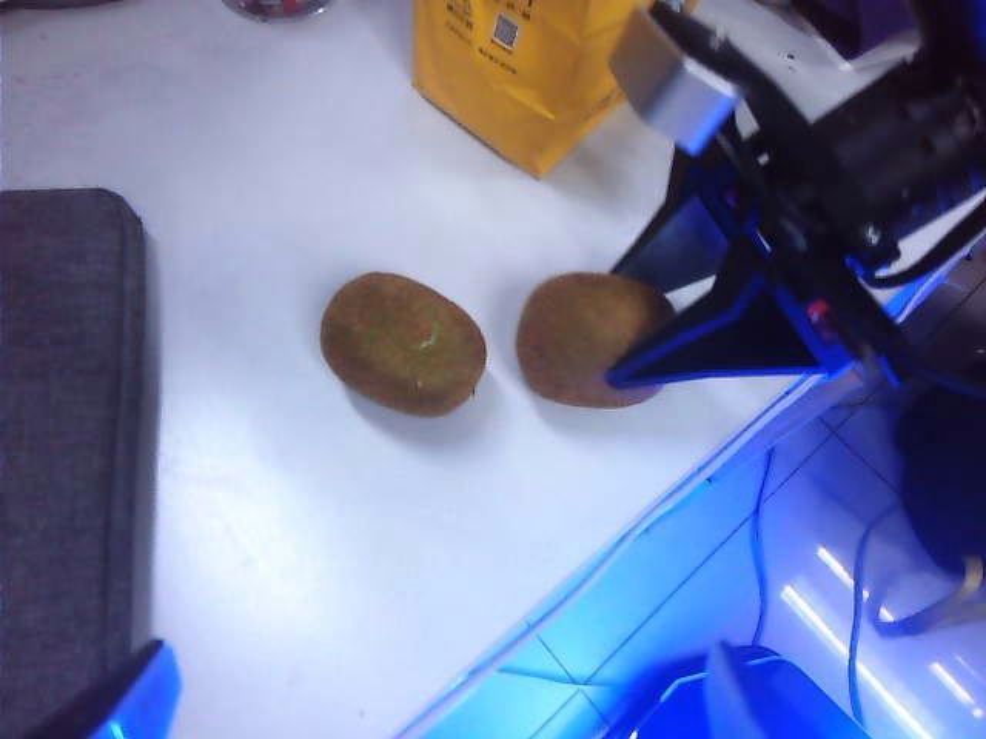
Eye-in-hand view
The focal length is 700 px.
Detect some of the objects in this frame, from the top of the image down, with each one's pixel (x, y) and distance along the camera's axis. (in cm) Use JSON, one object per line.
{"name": "yellow bag", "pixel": [530, 79], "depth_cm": 33.3}
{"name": "dark gray fabric case", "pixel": [73, 262], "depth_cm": 29.9}

